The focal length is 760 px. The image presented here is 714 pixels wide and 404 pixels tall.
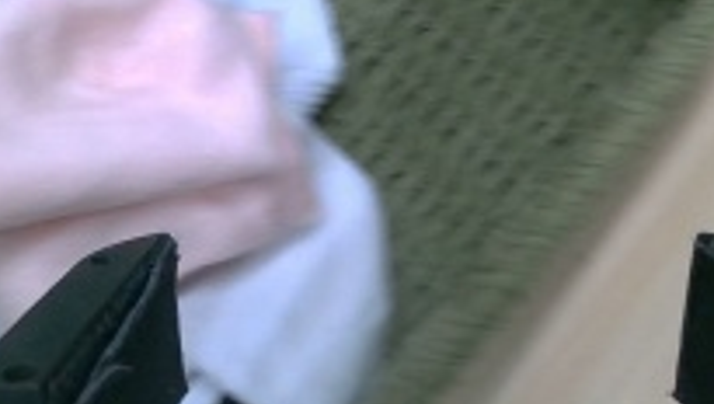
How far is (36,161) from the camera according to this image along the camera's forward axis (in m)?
0.18

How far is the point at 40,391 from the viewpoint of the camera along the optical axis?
0.06 m

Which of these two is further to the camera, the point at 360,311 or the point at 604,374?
the point at 604,374

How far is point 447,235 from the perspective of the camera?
0.25 m

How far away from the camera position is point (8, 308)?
0.585 ft

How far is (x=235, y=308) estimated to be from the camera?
207mm

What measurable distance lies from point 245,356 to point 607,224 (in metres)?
0.14

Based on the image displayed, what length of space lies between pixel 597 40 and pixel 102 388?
0.841 feet

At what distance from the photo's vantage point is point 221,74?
0.21 meters

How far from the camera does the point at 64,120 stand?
0.19 metres

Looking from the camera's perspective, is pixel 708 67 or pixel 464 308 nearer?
pixel 464 308

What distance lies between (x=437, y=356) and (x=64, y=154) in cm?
11.0

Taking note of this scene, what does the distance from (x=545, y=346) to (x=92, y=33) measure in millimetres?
166

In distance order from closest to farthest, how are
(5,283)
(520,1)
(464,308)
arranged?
(464,308) → (5,283) → (520,1)

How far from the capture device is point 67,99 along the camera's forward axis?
194 millimetres

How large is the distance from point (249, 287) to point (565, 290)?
0.360ft

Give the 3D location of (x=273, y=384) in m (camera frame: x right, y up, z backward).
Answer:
(-0.022, -0.049, -0.199)

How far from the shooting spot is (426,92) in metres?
0.27

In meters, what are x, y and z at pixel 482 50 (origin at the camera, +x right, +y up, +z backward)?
(0.046, 0.055, -0.278)

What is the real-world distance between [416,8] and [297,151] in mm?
88

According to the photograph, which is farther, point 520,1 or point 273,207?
point 520,1

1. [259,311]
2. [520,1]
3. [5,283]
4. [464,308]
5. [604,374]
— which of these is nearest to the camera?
[464,308]

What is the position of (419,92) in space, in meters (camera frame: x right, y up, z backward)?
(0.022, 0.038, -0.266)
